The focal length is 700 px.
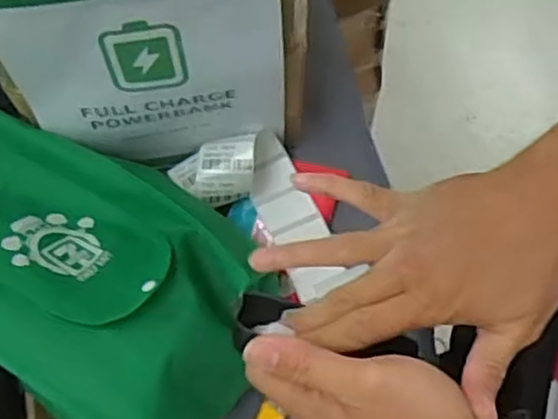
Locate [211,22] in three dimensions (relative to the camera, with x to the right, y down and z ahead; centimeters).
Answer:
(-5.0, -13.8, 51.6)

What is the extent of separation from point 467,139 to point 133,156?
856 millimetres

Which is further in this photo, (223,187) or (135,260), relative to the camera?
(223,187)

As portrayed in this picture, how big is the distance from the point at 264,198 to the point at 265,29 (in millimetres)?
185

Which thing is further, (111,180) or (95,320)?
(111,180)

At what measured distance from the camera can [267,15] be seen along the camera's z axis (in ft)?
1.717

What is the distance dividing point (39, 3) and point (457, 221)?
313mm

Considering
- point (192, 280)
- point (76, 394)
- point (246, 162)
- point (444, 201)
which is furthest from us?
point (246, 162)

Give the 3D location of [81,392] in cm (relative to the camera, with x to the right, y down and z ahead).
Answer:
(-13.7, 12.7, 48.5)

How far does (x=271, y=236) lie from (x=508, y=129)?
0.859m

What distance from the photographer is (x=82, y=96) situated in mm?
571

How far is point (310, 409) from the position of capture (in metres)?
0.372

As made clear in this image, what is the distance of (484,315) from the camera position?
1.254 ft

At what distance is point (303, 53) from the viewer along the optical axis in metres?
0.593

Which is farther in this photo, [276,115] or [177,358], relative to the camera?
[276,115]

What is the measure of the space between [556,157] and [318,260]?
5.58 inches

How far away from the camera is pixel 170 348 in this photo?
20.43 inches

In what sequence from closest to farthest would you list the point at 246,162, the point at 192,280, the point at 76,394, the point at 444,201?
the point at 444,201
the point at 76,394
the point at 192,280
the point at 246,162

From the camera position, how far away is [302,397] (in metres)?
0.373

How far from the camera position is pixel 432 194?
406 millimetres

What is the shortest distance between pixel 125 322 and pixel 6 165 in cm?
18.8

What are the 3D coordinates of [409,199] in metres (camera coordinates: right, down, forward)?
(0.075, -0.006, 0.410)

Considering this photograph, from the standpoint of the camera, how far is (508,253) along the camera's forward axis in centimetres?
38.4
